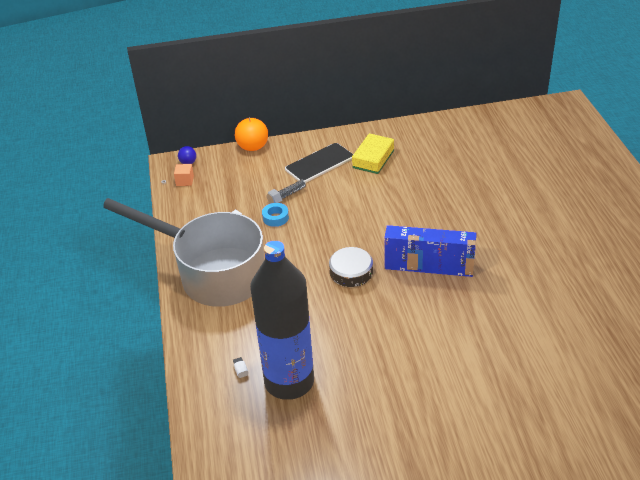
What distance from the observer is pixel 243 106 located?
221.8cm

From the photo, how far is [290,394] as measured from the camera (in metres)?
1.463

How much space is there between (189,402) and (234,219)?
0.398 meters

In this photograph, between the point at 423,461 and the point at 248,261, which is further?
the point at 248,261

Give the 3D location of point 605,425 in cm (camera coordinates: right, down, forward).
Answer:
(46.3, 30.1, 140.2)

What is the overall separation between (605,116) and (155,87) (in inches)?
78.58

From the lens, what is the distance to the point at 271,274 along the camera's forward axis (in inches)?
51.46

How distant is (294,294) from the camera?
1.322 metres

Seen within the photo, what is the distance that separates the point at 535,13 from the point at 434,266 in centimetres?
88.9

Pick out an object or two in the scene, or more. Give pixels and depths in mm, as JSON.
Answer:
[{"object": "sponge", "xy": [373, 153], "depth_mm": 1931}]

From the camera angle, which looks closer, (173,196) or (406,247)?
(406,247)

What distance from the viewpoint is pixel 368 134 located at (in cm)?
198.7

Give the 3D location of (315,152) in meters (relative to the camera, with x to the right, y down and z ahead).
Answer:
(-0.010, -0.201, 1.987)

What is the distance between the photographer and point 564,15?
4036mm

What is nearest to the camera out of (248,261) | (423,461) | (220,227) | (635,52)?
(423,461)

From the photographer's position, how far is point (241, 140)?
197.7cm

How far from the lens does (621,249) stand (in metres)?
1.708

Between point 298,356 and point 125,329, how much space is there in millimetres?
1395
